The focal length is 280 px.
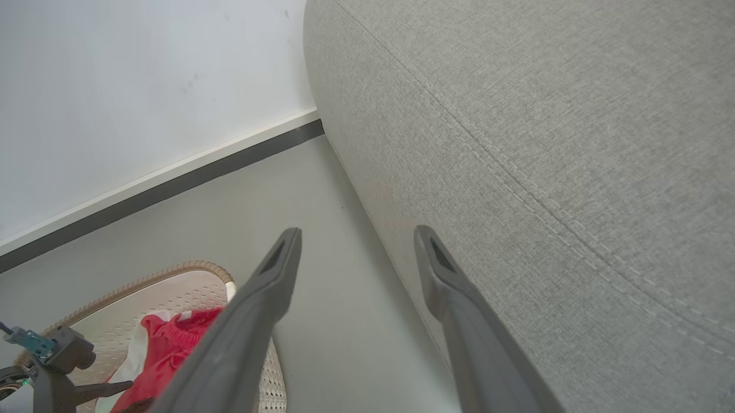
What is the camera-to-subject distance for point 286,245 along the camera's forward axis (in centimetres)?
9.8

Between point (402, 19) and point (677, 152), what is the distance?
0.179 meters

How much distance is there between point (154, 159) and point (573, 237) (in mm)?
647

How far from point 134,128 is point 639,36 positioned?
0.632 m

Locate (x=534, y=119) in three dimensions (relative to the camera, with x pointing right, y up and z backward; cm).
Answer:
(7.8, 4.1, -13.1)

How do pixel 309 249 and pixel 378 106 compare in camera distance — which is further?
pixel 309 249

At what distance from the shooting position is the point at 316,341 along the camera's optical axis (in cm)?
40.3

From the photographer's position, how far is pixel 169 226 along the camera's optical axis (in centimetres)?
58.5

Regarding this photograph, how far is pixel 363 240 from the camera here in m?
0.469

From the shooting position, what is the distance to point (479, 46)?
6.26 inches

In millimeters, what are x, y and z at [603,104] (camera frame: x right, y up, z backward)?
(101, 44, -117)

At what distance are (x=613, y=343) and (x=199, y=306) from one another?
0.436 m

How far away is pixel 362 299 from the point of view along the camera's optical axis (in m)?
0.420

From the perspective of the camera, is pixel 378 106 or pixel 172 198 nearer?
pixel 378 106

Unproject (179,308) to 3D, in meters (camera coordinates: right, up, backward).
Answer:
(-0.252, -0.137, -0.373)

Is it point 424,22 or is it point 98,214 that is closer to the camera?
point 424,22

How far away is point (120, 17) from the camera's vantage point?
0.361 m

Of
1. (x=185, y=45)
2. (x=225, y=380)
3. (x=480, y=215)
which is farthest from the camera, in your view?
(x=185, y=45)

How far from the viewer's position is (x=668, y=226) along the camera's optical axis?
9.7cm

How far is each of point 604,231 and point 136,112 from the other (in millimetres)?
613

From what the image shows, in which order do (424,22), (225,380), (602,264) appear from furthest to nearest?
(424,22) > (602,264) > (225,380)

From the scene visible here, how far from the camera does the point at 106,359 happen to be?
13.95 inches

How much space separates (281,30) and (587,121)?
0.480 m
